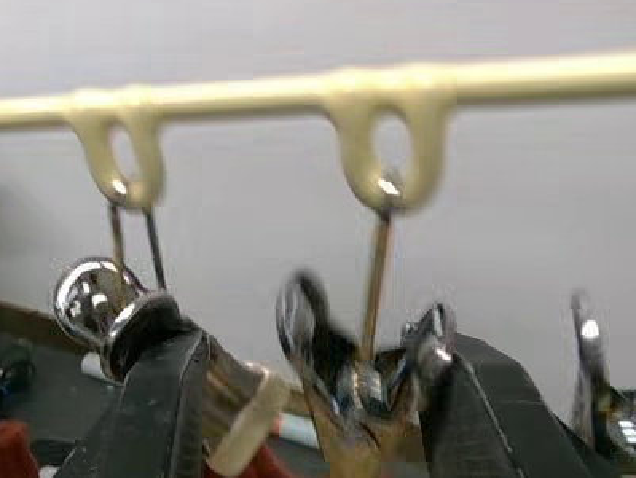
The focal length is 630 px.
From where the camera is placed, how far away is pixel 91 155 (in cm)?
11.2

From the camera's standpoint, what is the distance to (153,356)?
3.27 inches

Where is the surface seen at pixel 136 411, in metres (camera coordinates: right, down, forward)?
(-0.021, 0.020, 0.071)

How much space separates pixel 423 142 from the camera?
0.097 meters

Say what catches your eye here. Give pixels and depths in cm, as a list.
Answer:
- bare metal clip [357,380]: 9.7 cm

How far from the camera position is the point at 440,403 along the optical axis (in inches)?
3.50

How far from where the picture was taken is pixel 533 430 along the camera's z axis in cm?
7.2

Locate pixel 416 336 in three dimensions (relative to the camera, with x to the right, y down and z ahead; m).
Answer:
(0.015, 0.015, 0.094)

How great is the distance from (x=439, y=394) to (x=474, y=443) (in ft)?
0.041

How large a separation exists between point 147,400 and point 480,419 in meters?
0.040

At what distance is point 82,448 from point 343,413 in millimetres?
44

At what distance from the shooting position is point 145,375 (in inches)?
3.05

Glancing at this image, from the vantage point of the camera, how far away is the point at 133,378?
3.04 inches

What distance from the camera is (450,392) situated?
8.6 cm
